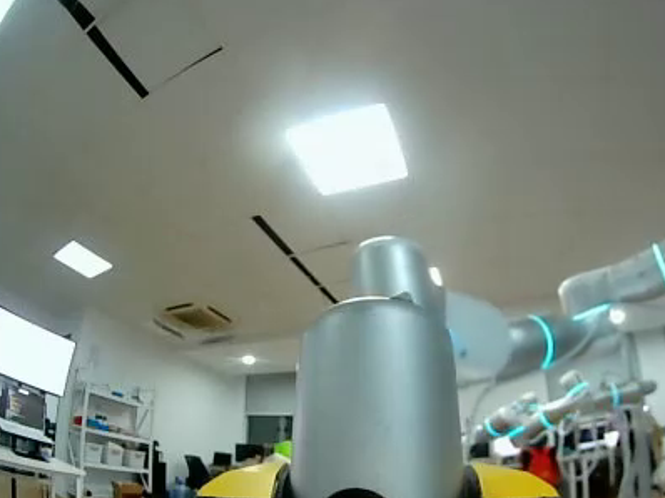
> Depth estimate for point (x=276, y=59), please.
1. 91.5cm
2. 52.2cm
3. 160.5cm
3
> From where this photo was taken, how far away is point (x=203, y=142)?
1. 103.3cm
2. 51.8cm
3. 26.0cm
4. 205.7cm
4
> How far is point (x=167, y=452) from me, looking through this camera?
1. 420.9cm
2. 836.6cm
1
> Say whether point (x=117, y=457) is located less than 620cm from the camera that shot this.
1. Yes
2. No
1
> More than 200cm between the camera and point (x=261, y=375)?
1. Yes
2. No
1
